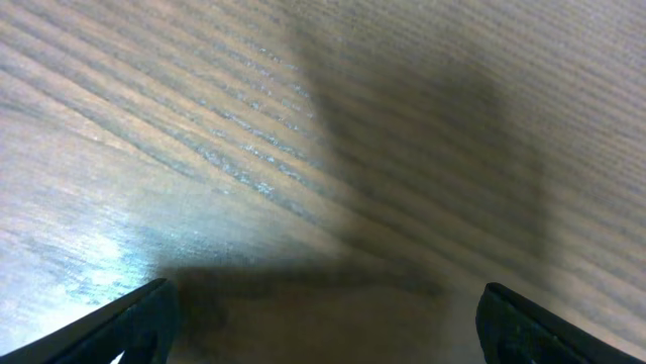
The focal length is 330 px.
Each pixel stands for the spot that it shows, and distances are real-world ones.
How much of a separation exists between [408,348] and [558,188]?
0.08 meters

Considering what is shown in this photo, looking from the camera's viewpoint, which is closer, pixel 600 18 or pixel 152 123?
pixel 152 123

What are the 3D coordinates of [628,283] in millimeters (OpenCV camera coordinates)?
(109, 36, 117)

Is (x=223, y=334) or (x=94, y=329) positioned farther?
(x=223, y=334)

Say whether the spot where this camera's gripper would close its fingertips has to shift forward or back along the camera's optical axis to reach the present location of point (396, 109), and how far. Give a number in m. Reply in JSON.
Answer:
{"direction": "forward", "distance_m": 0.020}

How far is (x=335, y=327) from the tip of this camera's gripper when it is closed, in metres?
0.01

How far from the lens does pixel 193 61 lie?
0.11 metres

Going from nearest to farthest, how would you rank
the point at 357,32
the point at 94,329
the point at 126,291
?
the point at 94,329 < the point at 126,291 < the point at 357,32

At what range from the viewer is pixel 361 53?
116 mm

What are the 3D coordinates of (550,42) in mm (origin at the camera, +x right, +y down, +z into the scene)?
(88, -55, 127)

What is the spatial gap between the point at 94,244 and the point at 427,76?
12.2 centimetres

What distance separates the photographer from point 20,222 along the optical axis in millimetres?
96

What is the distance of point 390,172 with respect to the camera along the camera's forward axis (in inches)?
4.41

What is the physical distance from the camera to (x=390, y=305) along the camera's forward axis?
0.11 metres

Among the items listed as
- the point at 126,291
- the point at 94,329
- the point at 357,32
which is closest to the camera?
the point at 94,329

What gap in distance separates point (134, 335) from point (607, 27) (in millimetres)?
194

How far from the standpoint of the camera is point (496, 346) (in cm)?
8.6

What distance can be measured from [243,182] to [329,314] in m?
0.05

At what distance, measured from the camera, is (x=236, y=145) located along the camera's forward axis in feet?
0.35

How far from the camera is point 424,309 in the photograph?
0.351 feet

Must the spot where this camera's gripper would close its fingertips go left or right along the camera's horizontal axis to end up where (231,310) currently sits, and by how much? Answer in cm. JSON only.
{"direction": "left", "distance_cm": 2.8}

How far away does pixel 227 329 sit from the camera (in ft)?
0.32

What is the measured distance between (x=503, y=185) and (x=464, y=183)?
15mm

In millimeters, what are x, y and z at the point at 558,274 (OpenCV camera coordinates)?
(82, 32, 115)

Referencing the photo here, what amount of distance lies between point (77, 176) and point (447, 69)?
0.422 feet

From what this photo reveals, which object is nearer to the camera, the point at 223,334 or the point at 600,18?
the point at 223,334

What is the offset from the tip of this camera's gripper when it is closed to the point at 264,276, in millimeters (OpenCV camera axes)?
(-18, -5, 7)
